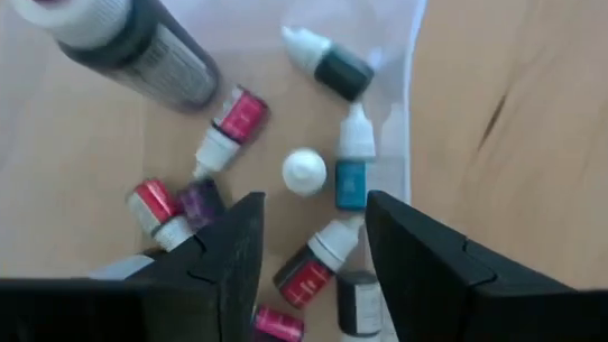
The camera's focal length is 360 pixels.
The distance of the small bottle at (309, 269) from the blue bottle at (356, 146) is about 6.0 centimeters.
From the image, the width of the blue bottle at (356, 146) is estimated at 1.6 centimeters.
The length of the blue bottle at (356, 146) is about 4.8 centimeters.
